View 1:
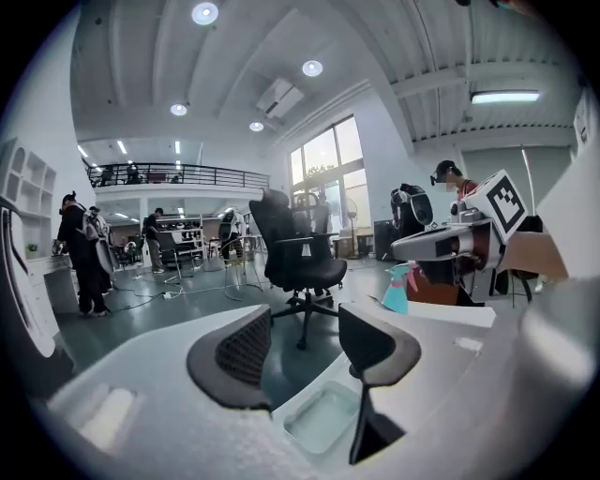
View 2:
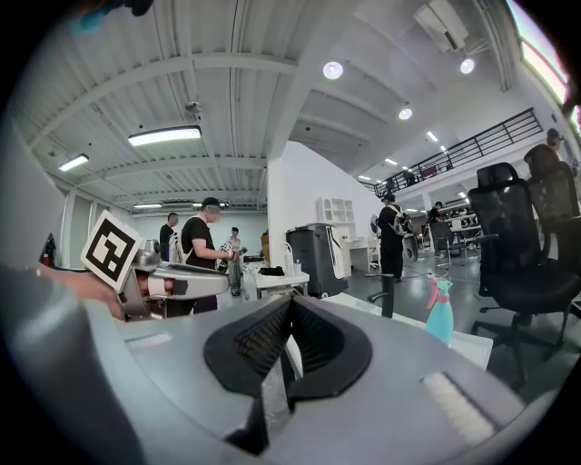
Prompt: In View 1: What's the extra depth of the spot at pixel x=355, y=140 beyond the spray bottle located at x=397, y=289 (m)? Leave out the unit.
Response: 3.38

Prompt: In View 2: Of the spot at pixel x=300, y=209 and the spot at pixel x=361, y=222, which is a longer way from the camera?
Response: spot at pixel x=361, y=222

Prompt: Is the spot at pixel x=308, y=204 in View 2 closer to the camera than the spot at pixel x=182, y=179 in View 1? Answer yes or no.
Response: Yes.

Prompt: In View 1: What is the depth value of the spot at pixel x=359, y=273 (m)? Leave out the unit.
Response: 2.32

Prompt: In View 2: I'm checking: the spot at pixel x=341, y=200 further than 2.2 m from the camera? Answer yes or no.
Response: Yes.

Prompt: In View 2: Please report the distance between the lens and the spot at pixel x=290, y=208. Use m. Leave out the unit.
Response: 3.00

